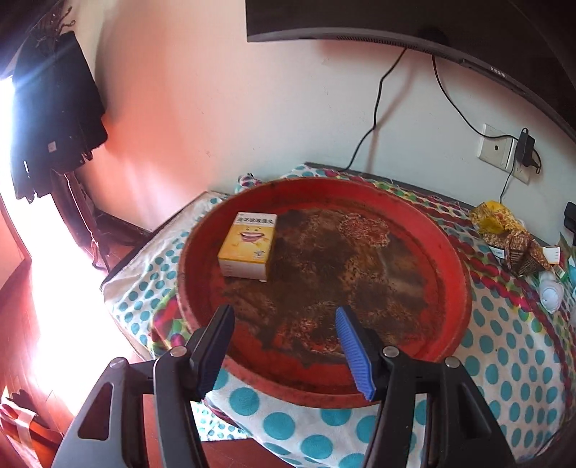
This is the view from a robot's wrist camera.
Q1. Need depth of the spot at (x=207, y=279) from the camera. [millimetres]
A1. About 239 millimetres

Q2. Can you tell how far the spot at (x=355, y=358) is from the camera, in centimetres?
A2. About 8.1 centimetres

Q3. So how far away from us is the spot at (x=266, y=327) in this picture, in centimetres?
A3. About 19.7 centimetres

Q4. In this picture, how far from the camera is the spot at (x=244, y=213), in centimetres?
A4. About 28.4 centimetres

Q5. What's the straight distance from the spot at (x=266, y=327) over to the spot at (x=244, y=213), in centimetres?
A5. About 15.2 centimetres

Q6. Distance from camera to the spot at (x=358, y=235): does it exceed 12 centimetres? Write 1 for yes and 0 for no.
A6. 1

